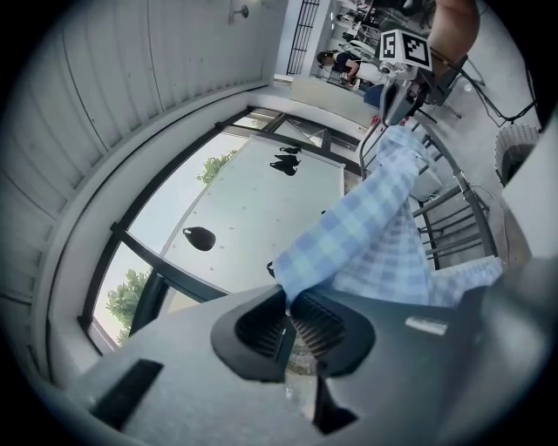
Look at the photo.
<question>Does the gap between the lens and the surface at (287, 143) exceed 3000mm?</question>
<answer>No.</answer>
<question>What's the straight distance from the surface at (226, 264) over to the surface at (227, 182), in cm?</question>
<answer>~70.5cm.</answer>
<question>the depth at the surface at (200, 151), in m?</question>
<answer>~1.262m.</answer>
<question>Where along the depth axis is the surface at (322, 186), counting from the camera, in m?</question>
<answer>~1.268m.</answer>
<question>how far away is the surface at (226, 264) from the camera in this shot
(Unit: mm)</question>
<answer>~785mm.</answer>
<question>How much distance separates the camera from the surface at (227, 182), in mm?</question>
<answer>~1098mm.</answer>
